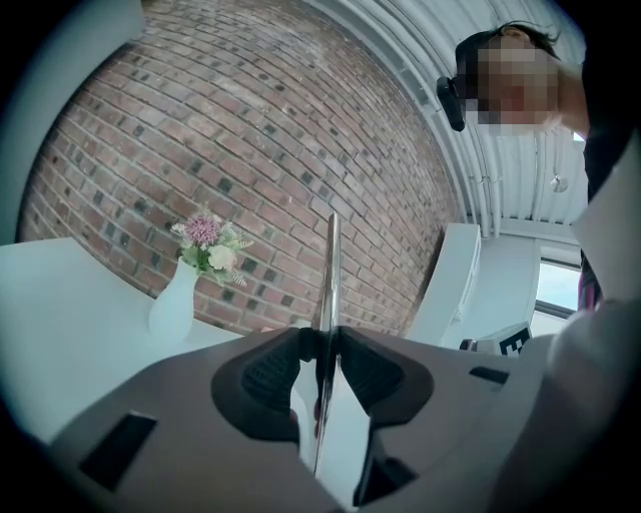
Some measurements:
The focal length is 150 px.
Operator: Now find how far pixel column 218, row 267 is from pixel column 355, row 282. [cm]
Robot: 58 cm.
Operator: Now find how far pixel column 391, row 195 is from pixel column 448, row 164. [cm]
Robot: 123 cm.
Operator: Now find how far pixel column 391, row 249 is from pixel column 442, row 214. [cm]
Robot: 86 cm.
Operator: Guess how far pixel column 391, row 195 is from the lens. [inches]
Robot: 29 in.
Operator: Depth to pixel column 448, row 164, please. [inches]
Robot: 46 in.
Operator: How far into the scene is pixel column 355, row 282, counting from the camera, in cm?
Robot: 70 cm.
